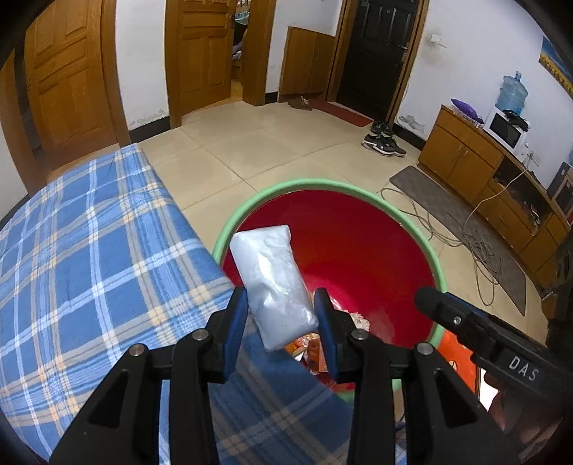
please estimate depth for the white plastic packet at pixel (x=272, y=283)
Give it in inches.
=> 4.4
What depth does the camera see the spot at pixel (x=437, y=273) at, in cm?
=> 19.1
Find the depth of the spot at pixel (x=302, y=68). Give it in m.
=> 1.840
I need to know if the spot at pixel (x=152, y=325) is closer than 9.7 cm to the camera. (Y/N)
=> N
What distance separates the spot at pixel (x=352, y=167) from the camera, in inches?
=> 52.7
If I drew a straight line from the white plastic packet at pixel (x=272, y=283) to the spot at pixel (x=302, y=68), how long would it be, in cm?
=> 252.0
